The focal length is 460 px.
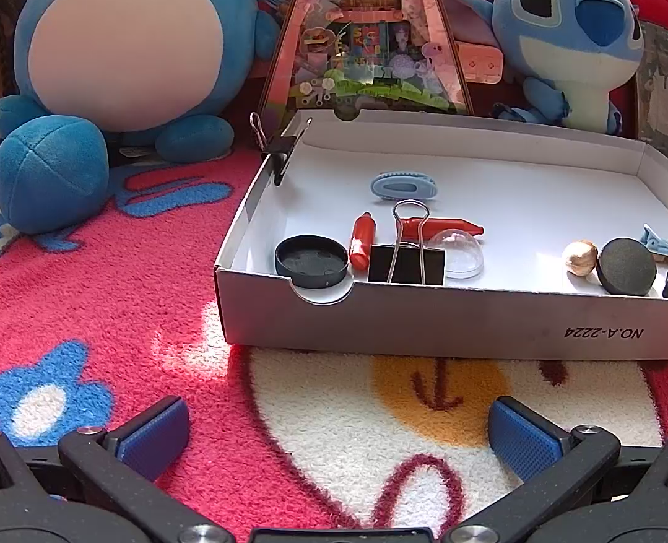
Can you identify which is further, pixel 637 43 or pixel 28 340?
pixel 637 43

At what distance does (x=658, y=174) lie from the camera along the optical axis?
0.310 metres

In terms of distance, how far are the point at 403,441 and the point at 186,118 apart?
29.8cm

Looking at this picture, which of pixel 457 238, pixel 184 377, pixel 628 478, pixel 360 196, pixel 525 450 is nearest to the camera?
pixel 628 478

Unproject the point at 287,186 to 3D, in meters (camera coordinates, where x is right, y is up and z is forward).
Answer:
(-0.029, 0.053, 0.283)

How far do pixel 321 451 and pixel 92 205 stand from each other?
21.2 cm

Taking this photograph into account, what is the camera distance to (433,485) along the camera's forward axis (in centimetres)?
12.8

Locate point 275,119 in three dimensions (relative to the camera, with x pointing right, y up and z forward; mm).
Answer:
(-48, 124, 363)

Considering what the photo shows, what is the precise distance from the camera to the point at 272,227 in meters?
0.232

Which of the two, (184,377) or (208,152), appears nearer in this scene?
(184,377)

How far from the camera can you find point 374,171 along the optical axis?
1.038 ft

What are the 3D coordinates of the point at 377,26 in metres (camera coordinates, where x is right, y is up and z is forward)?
(0.034, 0.194, 0.329)

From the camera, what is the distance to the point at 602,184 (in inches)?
12.48

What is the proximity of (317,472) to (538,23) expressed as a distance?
355 mm

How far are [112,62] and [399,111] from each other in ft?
0.716

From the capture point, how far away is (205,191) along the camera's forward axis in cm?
29.2

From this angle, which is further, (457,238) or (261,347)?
(457,238)

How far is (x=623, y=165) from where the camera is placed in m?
0.338

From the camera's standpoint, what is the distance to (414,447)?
0.140 m

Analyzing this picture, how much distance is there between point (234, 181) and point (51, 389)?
0.635ft

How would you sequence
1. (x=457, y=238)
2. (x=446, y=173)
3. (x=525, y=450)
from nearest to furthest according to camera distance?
(x=525, y=450) → (x=457, y=238) → (x=446, y=173)

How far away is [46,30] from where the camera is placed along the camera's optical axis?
0.251 metres

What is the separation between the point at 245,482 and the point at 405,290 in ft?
0.267
